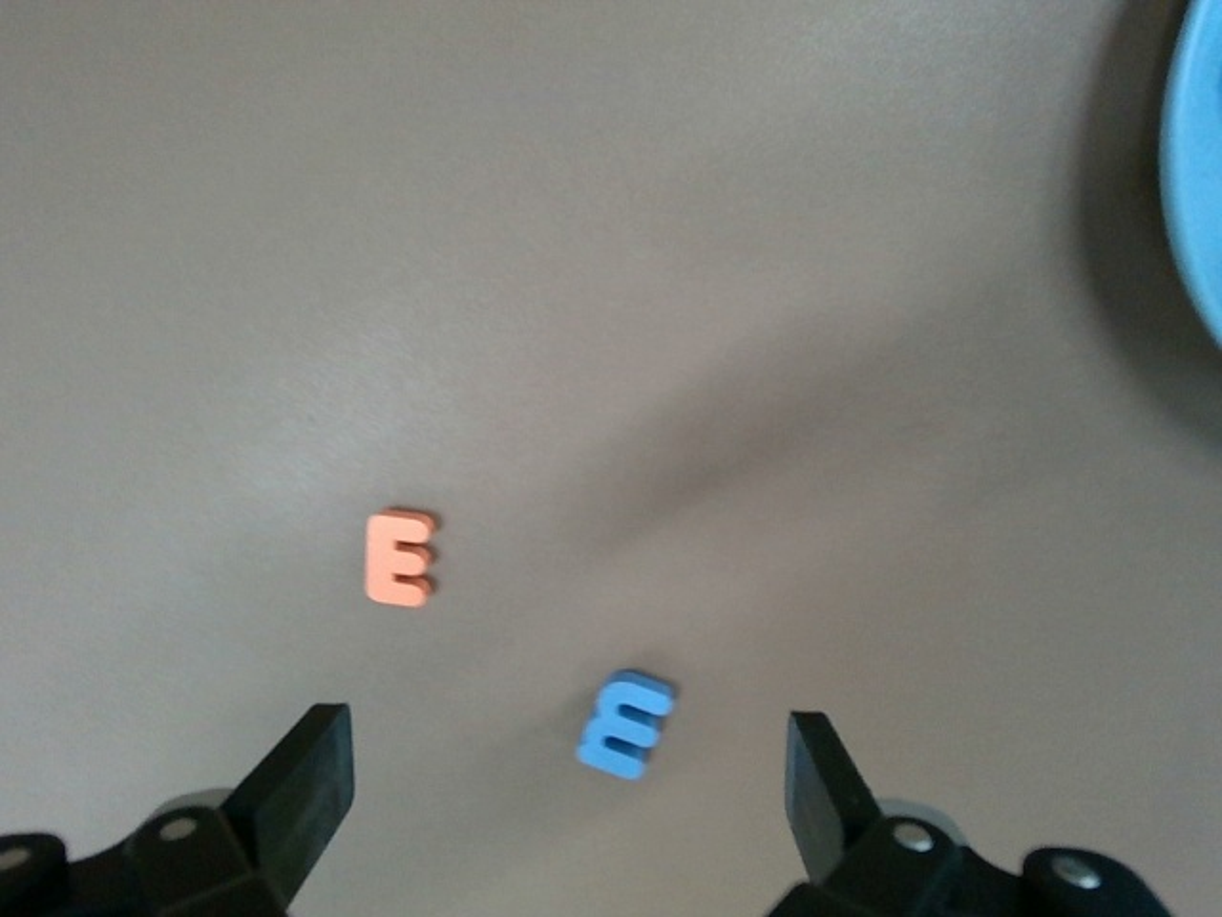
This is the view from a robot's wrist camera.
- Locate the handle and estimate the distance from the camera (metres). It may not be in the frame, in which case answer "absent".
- absent
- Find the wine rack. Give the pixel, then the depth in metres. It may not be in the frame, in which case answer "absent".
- absent
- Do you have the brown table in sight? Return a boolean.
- True
